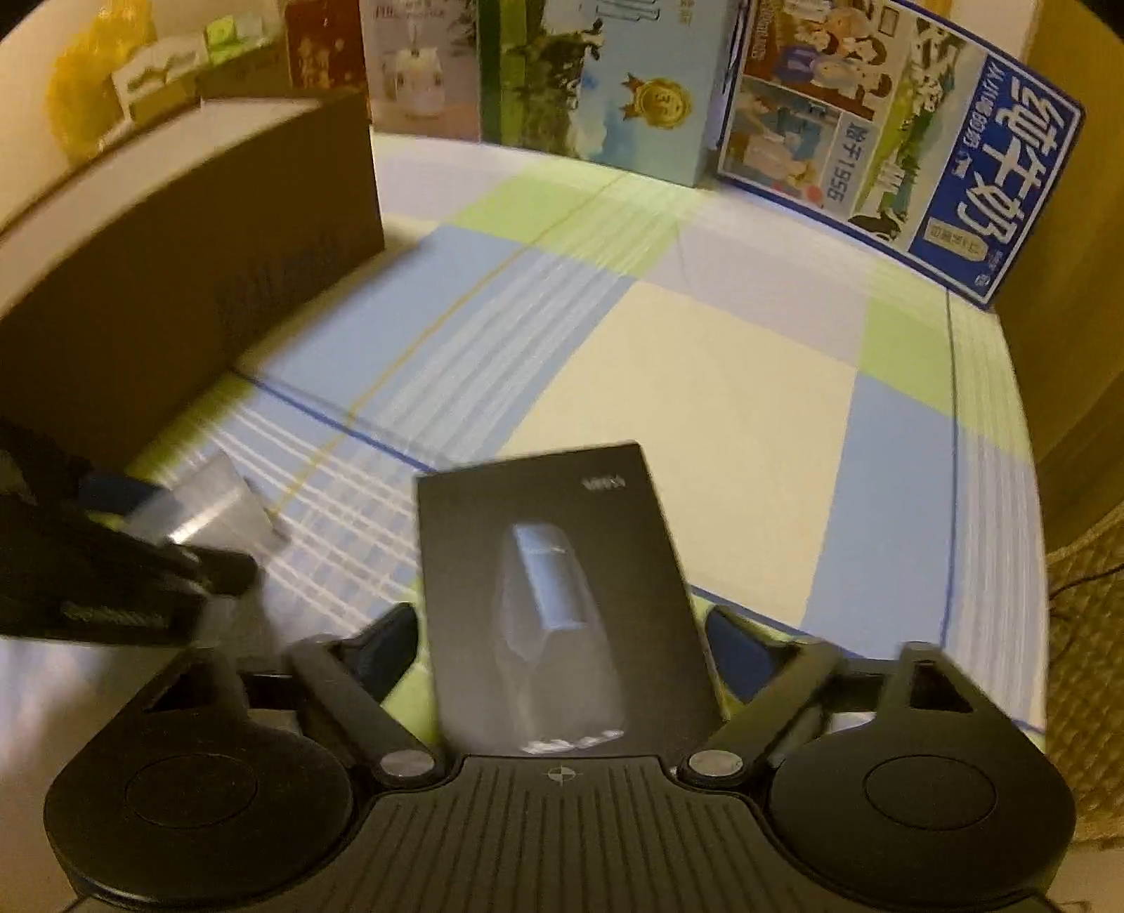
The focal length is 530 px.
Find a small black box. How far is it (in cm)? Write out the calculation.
Position in the image: (567, 642)
Opposite edges: (428, 636), (688, 597)
Size in the image = sqrt((688 - 428)**2 + (636 - 597)**2) = 263 px
True size ~ 6.5 cm
Depth = focal length * true size / size in the image = 530 * 6.5 / 263 = 13.1 cm
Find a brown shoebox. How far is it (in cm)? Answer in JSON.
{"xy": [149, 267], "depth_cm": 17.0}
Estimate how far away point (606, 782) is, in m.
0.054
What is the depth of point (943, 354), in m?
0.289
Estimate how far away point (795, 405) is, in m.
0.250
